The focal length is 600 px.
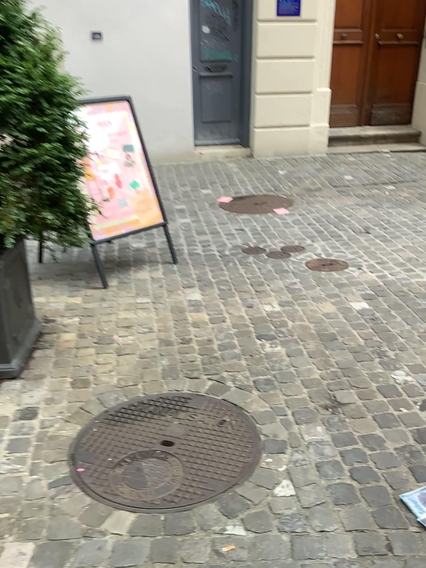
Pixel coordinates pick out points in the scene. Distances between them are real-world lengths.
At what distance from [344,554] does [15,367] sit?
172 cm

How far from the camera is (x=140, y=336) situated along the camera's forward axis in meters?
3.22

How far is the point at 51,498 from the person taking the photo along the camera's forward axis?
80.2 inches

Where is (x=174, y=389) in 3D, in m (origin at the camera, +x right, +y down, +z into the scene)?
(-0.18, 0.48, 2.71)

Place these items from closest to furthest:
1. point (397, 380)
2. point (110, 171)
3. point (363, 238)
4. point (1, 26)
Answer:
point (1, 26)
point (397, 380)
point (110, 171)
point (363, 238)

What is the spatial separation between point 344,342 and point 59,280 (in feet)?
6.68

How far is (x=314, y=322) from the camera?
10.8 ft

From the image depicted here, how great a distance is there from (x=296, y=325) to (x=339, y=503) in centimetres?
139

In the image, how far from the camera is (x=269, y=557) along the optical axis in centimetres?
177

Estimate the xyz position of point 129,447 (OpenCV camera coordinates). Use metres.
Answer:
(-0.32, 0.63, 2.30)

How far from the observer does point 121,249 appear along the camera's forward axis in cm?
457

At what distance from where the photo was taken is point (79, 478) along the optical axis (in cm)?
213

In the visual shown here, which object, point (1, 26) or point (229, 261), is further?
point (229, 261)

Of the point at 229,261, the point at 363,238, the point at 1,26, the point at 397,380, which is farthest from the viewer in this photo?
the point at 363,238

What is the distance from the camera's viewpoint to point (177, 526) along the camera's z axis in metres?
1.90

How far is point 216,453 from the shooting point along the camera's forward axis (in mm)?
2256

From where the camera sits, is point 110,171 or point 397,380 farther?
point 110,171

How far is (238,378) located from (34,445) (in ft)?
3.09

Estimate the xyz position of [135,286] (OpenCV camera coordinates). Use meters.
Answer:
(-0.51, 0.01, 3.94)

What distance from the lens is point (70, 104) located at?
265 centimetres

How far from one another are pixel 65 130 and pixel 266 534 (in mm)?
1805

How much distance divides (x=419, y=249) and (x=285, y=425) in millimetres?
2471

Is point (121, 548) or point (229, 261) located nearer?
point (121, 548)
